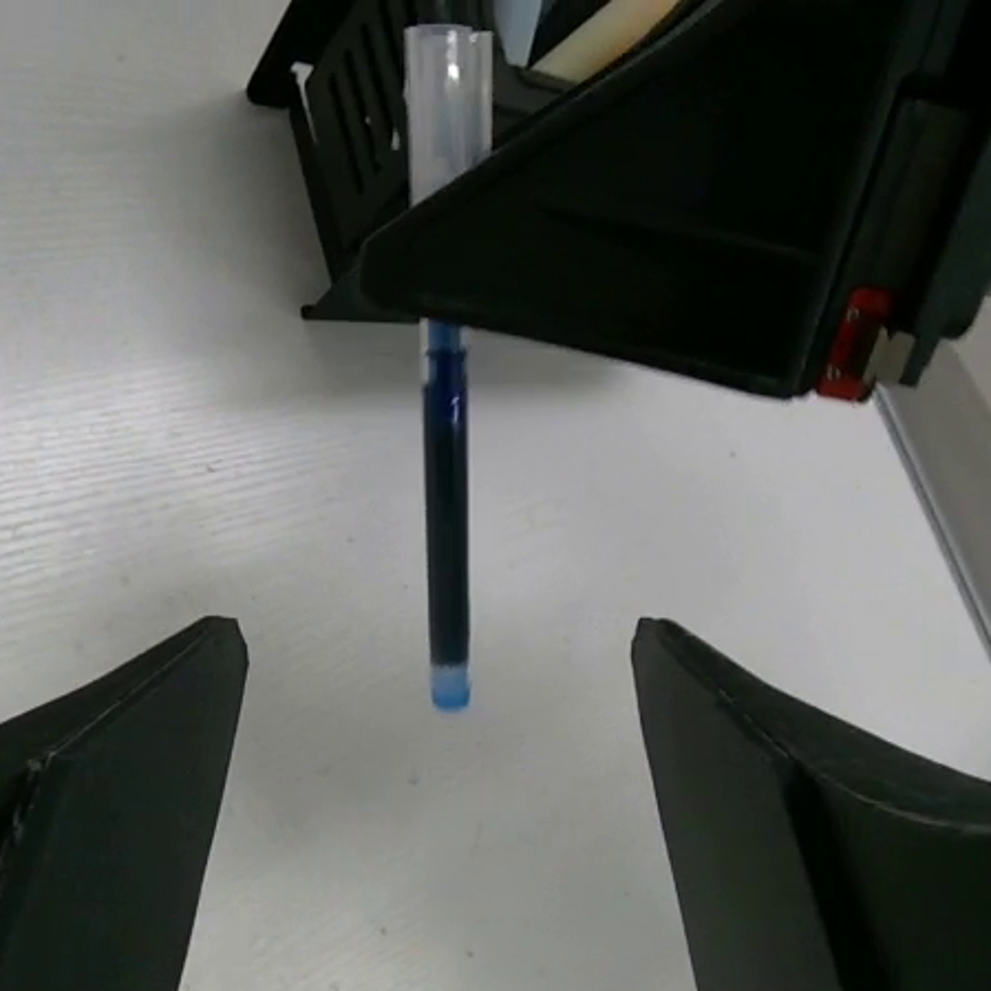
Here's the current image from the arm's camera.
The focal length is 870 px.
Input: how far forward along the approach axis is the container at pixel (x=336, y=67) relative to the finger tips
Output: I'd say 10 in.
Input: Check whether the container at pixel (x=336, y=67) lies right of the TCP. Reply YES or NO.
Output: NO
